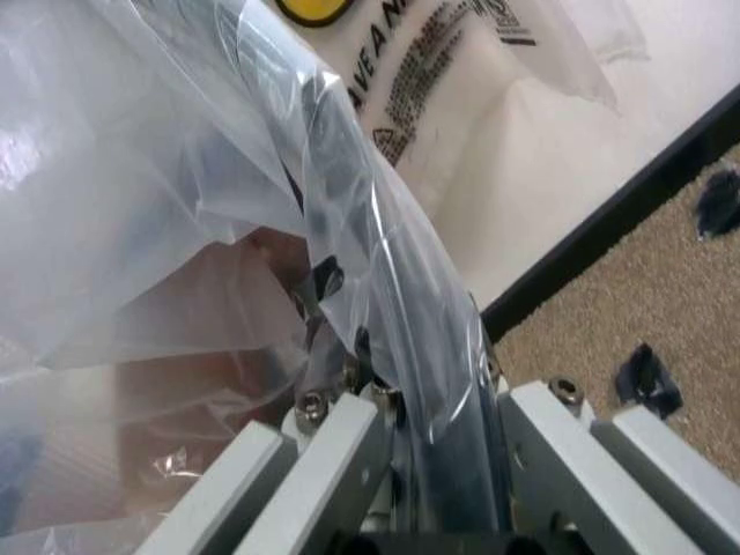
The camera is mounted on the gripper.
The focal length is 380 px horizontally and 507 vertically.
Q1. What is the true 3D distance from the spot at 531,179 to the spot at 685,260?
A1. ~16.2 centimeters

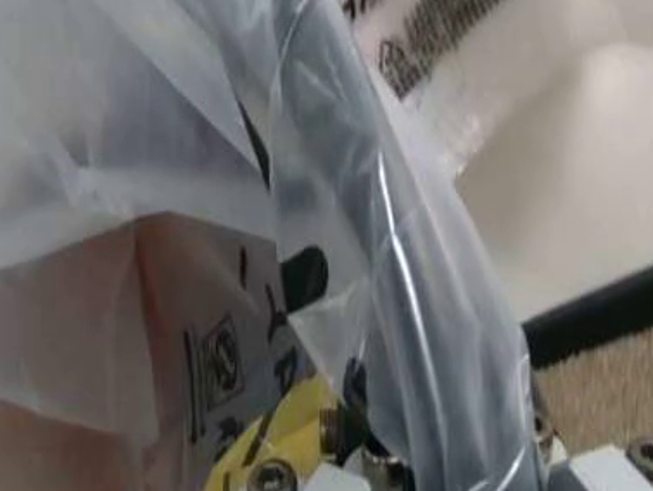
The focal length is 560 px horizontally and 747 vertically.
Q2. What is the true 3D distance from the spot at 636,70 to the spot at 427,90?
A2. ~14.7 centimeters

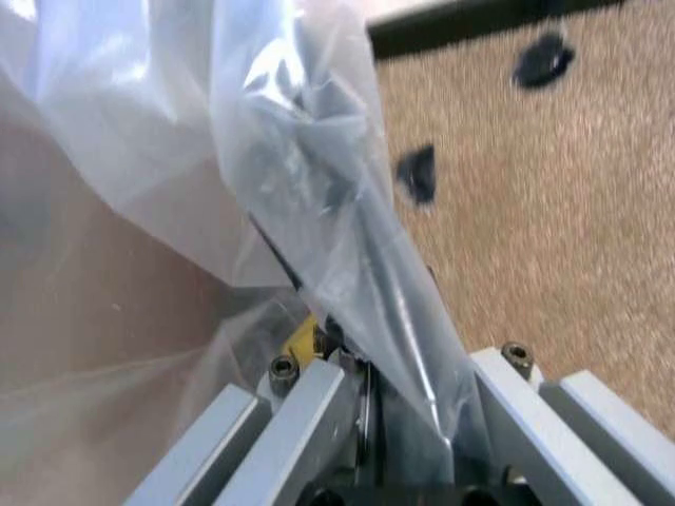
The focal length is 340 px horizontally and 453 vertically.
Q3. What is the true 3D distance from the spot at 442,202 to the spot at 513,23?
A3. ~16.7 centimeters

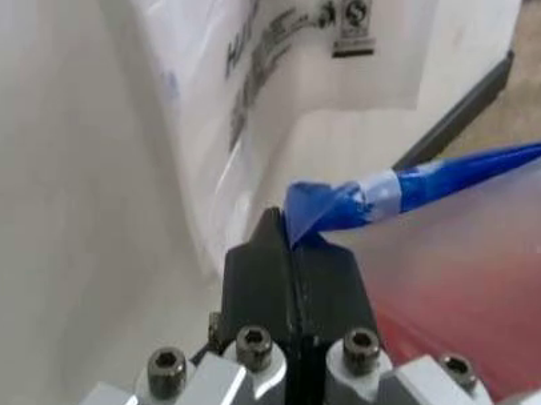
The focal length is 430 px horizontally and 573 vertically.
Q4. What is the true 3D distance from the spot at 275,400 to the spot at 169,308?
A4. ~36.1 centimeters

